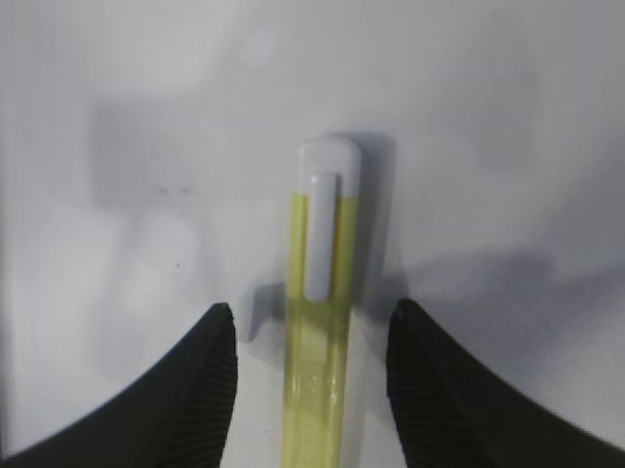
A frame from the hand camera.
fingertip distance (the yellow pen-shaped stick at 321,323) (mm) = 7
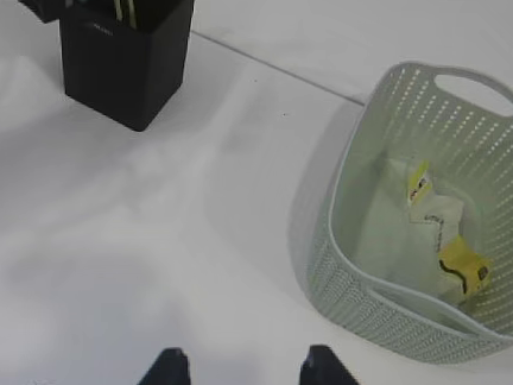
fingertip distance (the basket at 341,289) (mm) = 257
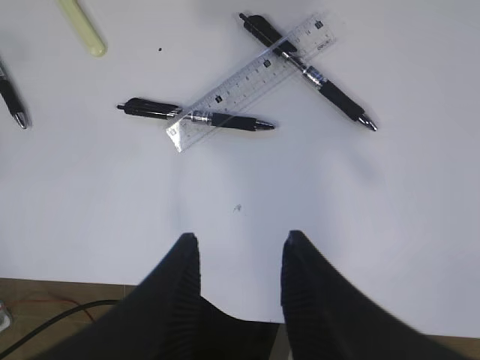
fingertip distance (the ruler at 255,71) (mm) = 210
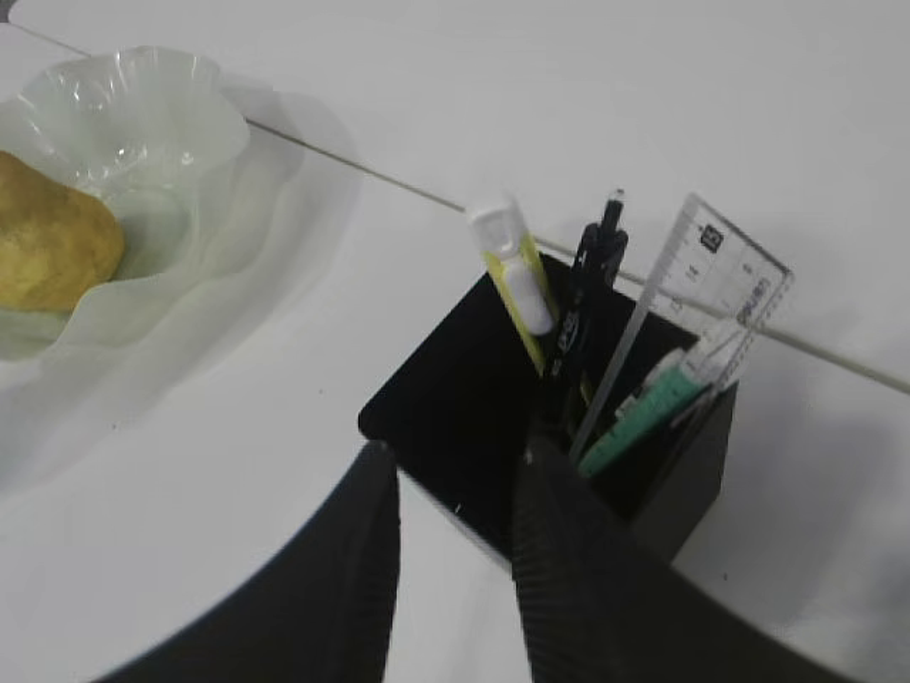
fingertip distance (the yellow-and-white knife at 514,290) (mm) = 85
